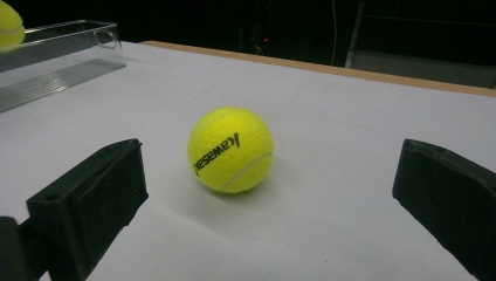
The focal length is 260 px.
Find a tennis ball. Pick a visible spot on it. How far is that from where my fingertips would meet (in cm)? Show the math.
Where the fingertips would meet: pixel (267, 155), depth ≈ 11.2 cm
Tennis ball: pixel (229, 145), depth ≈ 16.7 cm
Forward = object depth − fingertip depth = 16.7 − 11.2 = 5.5 cm
Right of the fingertips ≈ -2.0 cm
Down from the fingertips ≈ -0.3 cm
Straight-line distance = √(forward² + right² + down²) = √(5.5² + (-2.0)² + (-0.3)²) = 5.9 cm
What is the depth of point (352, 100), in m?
0.341
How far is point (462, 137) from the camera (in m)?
0.269
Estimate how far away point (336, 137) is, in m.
0.270
